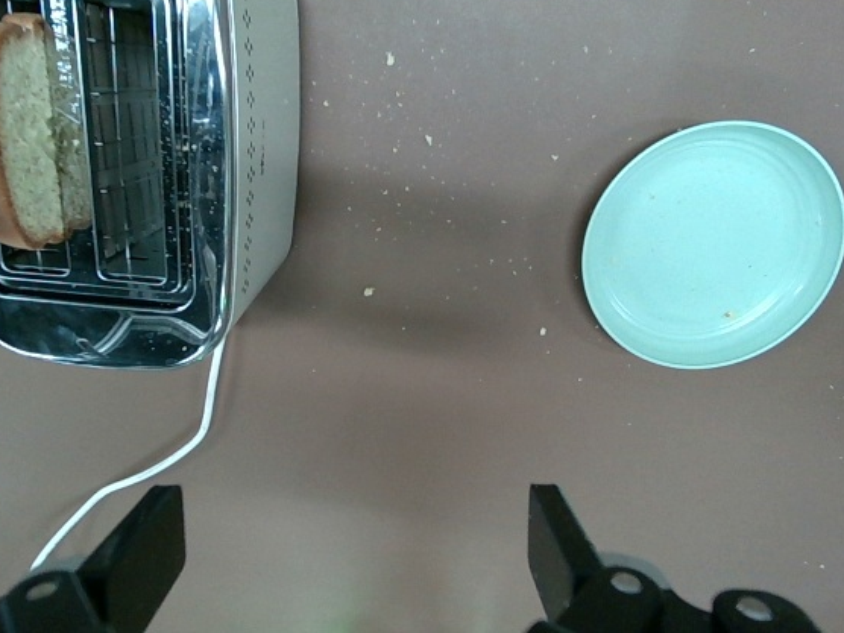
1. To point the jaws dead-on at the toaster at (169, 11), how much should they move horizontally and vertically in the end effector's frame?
In the gripper's frame, pointing the fingers straight at the toaster at (169, 11) calls for a shift of 3.6 inches left and 6.7 inches up.
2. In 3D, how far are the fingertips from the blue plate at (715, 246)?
Around 16.1 inches to the blue plate.
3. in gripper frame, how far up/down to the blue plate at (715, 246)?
The TCP, moving up or down in the gripper's own frame to center on the blue plate at (715, 246), needs to go 2.3 inches up.
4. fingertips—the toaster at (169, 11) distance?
Around 8.8 inches, I'd say.
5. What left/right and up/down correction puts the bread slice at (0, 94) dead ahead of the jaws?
6.0 inches left and 5.1 inches up to line up with the bread slice at (0, 94).
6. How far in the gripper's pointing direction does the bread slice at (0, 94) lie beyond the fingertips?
Looks like 3.4 inches.
